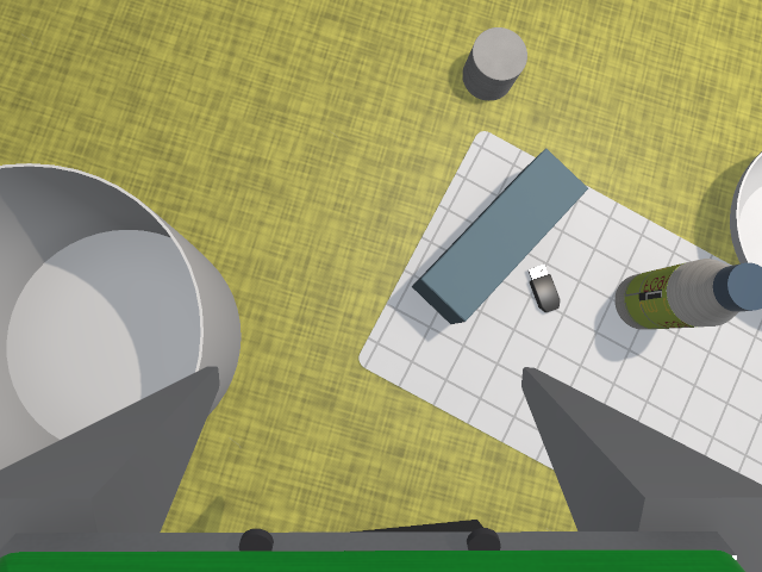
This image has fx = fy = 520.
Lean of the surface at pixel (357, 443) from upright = 90°
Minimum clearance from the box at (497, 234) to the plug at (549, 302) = 16 mm
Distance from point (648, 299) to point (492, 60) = 223 mm
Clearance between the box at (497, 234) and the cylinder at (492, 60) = 66 mm
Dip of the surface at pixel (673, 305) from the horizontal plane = 90°
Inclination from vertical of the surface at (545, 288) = 90°
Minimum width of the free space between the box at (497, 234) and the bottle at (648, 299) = 81 mm
